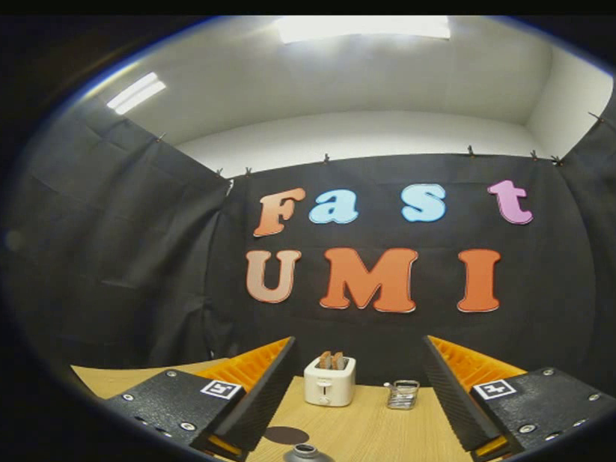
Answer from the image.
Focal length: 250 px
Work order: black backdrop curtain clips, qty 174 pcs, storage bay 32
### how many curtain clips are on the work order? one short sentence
The work order lists 174 pcs of curtain clips.

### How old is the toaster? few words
Can't tell from the photo

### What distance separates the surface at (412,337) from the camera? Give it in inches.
Along the camera's viewing axis, the surface at (412,337) is 30.0 in out.

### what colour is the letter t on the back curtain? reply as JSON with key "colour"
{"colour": "pink"}

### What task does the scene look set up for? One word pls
Toasting

